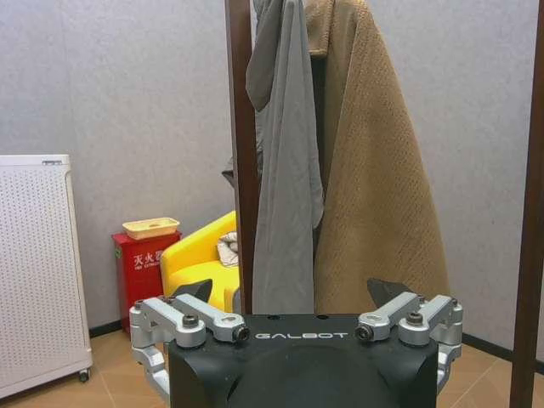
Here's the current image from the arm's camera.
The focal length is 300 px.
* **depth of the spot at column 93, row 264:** 1.33 meters
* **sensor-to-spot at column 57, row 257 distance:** 1.02 meters
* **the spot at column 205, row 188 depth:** 1.63 meters
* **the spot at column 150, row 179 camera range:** 1.44 meters
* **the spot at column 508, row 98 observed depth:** 1.23 meters
